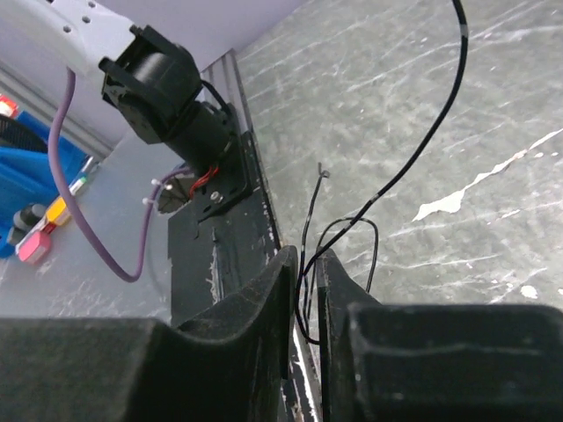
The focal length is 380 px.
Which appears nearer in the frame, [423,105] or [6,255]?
[423,105]

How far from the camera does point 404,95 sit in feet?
1.138

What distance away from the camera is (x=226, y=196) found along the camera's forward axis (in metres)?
0.407

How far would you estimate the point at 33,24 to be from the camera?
0.352 metres

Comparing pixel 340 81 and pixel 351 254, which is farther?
pixel 340 81

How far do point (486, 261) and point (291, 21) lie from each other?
52.8 cm

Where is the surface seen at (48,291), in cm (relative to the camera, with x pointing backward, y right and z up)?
(-54.4, -31.0, -10.8)

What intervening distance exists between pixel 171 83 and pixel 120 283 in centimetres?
22.6

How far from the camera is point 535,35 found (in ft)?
0.960

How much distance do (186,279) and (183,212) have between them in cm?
10.1

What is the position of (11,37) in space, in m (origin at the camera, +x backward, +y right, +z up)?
(-0.615, -0.403, 0.262)

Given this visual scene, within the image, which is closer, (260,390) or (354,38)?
(260,390)

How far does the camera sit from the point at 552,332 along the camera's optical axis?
31 mm

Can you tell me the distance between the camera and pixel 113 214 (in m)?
0.564

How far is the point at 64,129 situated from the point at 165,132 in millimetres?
396

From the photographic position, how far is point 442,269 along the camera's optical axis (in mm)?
231

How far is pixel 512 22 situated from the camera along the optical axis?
31.6 cm

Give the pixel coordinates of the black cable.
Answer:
(418, 153)
